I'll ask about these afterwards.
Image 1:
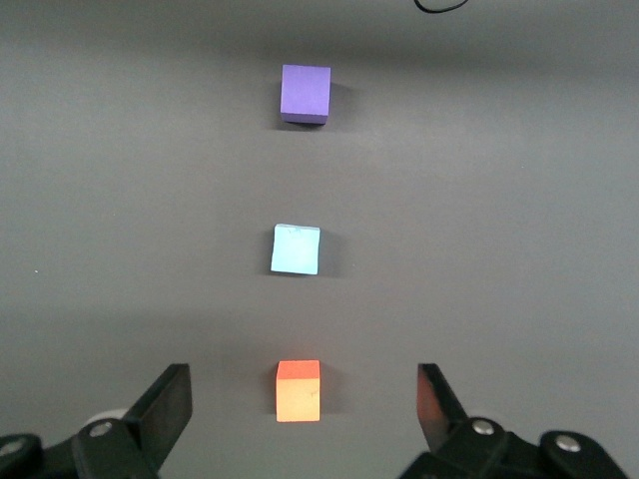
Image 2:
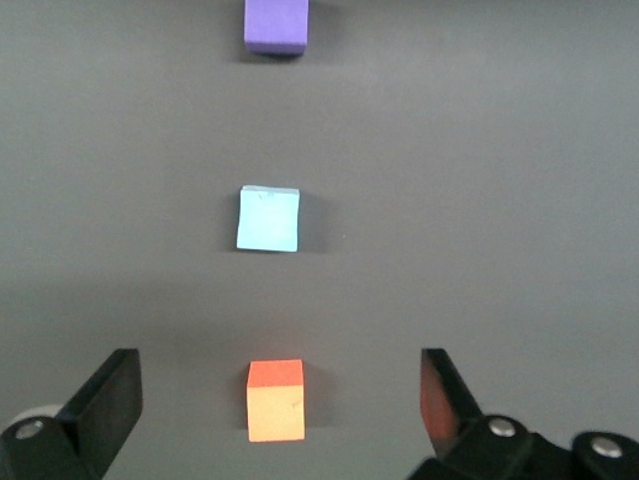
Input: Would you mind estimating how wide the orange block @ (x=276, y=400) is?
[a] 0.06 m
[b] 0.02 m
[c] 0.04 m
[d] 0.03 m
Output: a
